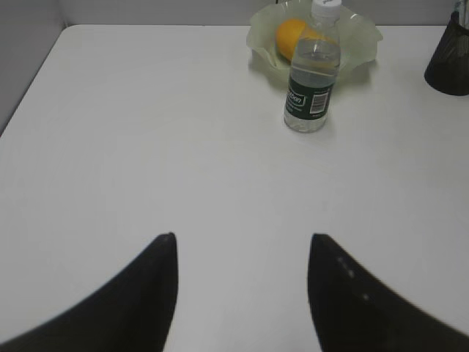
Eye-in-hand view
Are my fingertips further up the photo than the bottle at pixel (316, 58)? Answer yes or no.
no
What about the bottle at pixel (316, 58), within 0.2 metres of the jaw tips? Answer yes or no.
no
